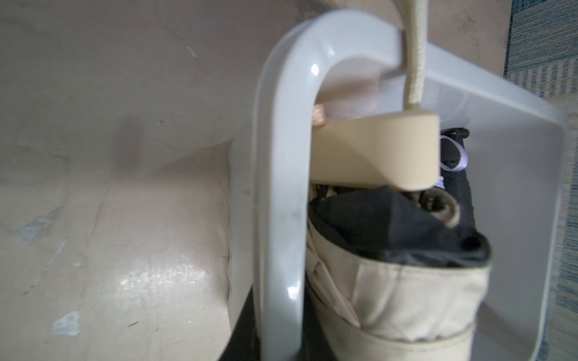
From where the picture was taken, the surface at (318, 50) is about 57 mm away.
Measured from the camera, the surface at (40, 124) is 129 mm away.
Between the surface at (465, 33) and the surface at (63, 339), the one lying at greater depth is the surface at (465, 33).
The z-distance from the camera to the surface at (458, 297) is 58 mm.
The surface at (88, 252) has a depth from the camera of 146 mm.
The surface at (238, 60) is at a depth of 183 mm.
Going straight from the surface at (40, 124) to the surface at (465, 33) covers 583 mm.
